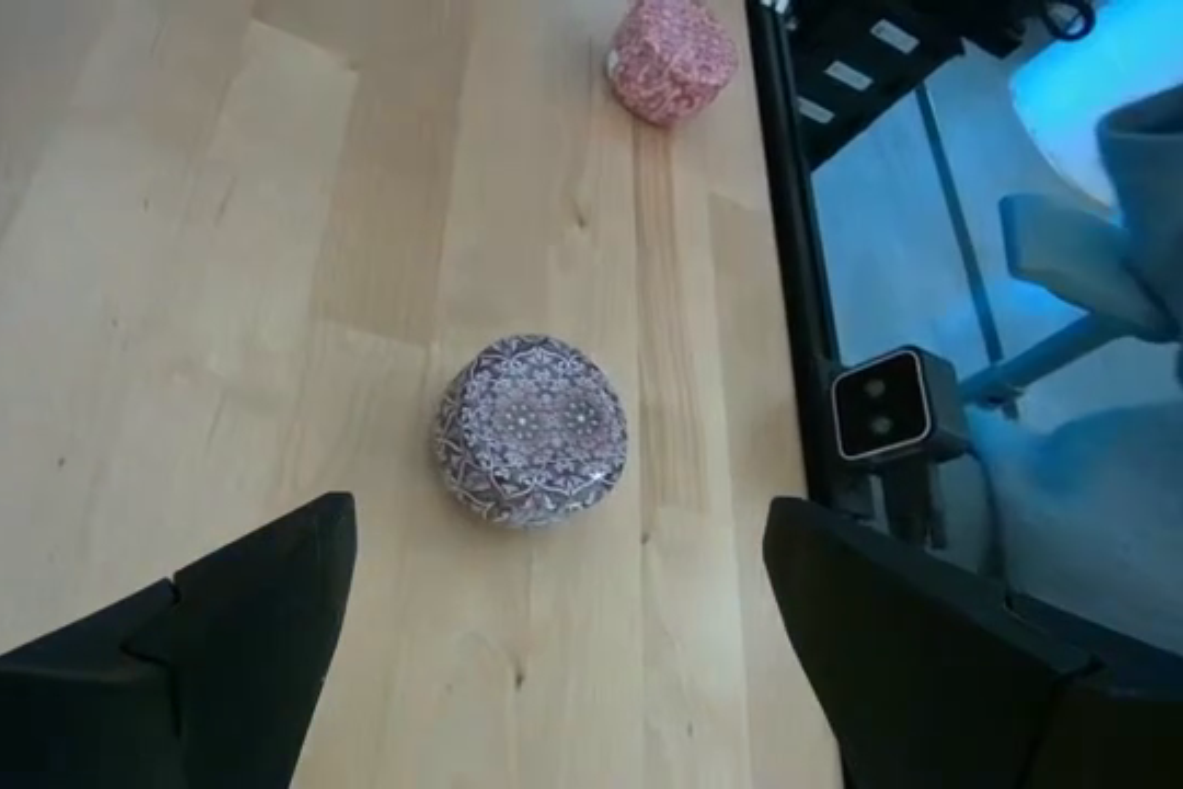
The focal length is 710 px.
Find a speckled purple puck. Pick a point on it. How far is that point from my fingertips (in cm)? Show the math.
Where the fingertips would meet: pixel (558, 525), depth ≈ 11.0 cm
Speckled purple puck: pixel (529, 428), depth ≈ 23.1 cm
Forward = object depth − fingertip depth = 23.1 − 11.0 = 12.1 cm
Right of the fingertips ≈ 0.2 cm
Down from the fingertips ≈ -1.0 cm
Total distance = √(forward² + right² + down²) = √(12.1² + 0.2² + (-1.0)²) = 12.1 cm
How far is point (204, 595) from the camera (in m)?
0.070
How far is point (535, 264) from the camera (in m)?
0.312
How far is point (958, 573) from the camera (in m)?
0.078
